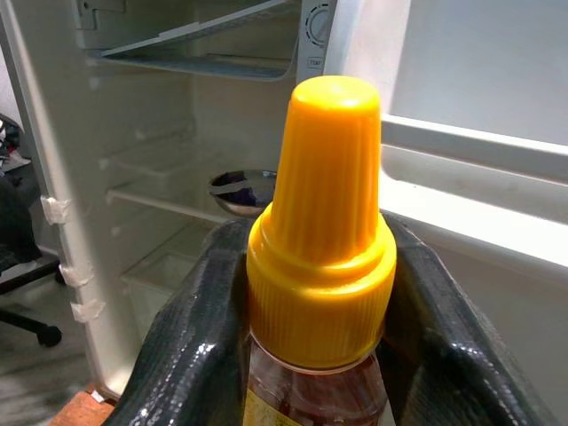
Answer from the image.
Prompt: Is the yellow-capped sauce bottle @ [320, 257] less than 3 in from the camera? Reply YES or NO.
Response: YES

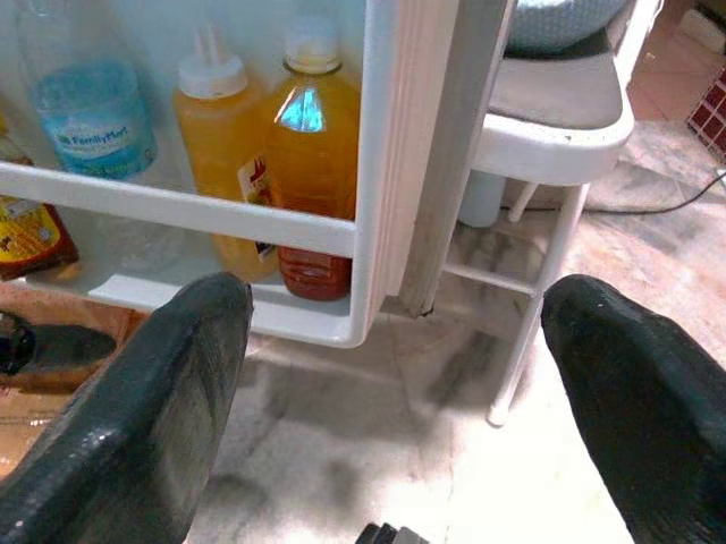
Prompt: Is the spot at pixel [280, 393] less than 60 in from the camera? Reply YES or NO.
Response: YES

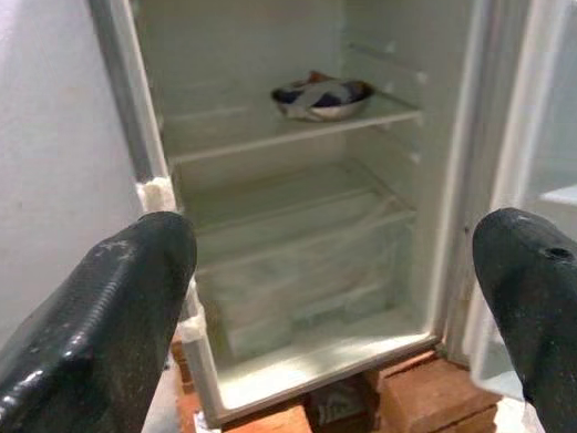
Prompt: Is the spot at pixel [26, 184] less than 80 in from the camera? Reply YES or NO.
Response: YES

